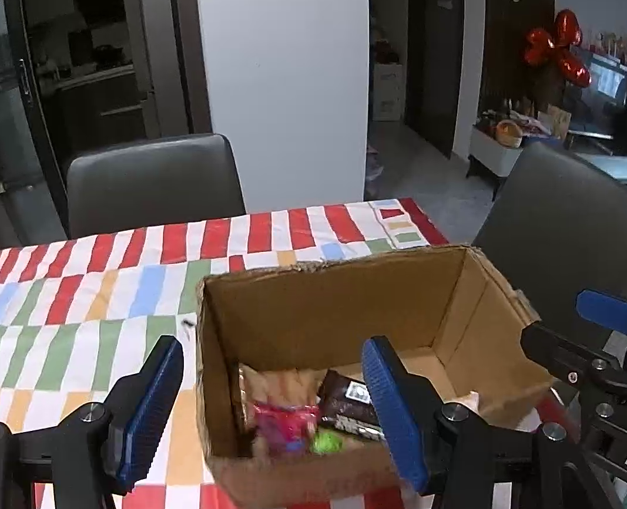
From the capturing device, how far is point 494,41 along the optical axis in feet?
6.055

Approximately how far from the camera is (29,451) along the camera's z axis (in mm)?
57

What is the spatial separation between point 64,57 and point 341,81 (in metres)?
3.088

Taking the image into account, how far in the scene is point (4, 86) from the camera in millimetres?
956

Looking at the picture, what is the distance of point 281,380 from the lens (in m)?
0.323

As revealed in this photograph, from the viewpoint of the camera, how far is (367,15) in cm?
107.2

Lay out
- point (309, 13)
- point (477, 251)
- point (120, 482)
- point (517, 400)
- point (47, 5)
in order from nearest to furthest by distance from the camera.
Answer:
1. point (120, 482)
2. point (517, 400)
3. point (477, 251)
4. point (309, 13)
5. point (47, 5)

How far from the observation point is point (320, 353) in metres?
0.340

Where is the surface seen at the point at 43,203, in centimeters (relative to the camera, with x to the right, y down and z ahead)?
(-126.8, -24.3, 134.8)

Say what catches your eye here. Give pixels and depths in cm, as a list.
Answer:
- open cardboard box [324,314]: 30.5 cm
- table [100,296]: 44.5 cm
- green sweet [327,441]: 28.4 cm
- dark chocolate bar [349,406]: 30.9 cm
- pink packet [286,424]: 28.1 cm

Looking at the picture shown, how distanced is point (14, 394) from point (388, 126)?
348.2 centimetres

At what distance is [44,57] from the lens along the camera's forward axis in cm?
242.1

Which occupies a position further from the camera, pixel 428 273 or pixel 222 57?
pixel 222 57

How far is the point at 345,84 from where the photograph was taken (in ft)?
4.009

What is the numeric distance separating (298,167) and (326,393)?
117.0 centimetres

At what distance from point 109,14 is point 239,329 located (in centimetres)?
355.2

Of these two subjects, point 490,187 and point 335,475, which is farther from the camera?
point 490,187

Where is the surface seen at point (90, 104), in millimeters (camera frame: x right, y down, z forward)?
(-1987, -1373, 2612)
